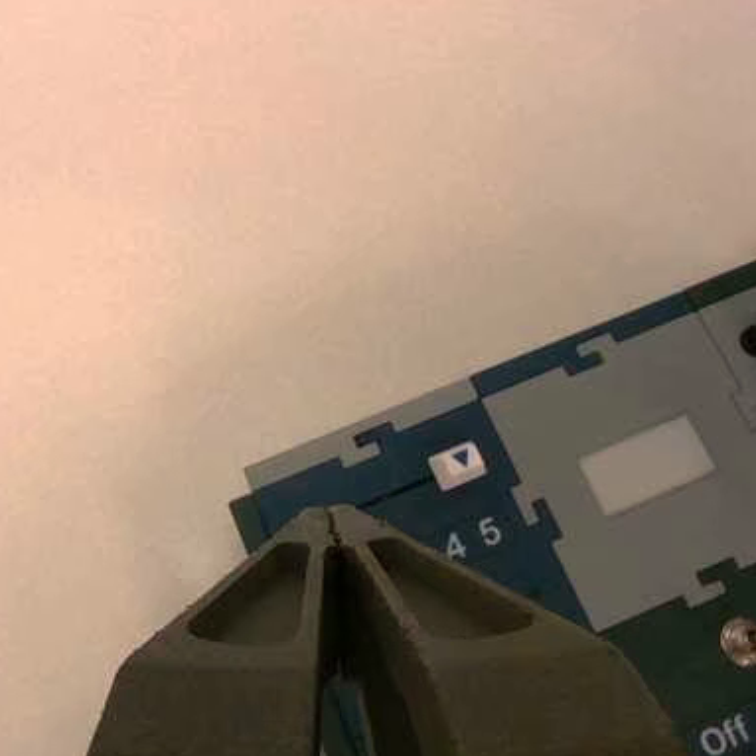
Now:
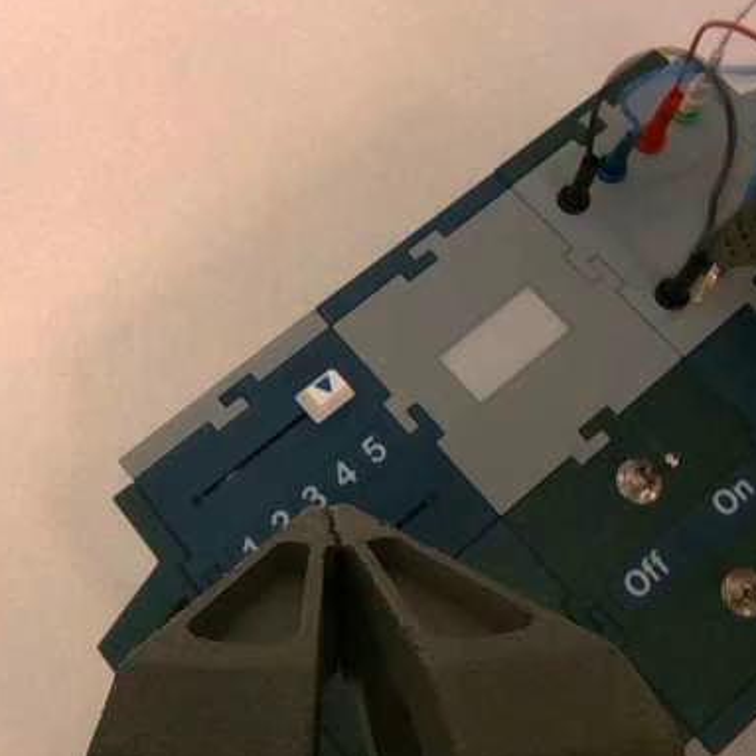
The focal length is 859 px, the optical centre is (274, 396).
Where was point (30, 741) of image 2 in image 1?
hidden
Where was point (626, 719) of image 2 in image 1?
on the gripper
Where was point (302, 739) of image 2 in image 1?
on the gripper
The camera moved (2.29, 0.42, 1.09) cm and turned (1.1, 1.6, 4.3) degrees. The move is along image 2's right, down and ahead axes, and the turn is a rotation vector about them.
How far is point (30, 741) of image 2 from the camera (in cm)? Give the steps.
Same point in image 1: hidden, so can't triangulate
Depth by eye ≈ 38.6 cm
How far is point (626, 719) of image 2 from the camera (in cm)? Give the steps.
Same point in image 1: it moves with the camera, so can't triangulate
Depth by eye ≈ 7.2 cm
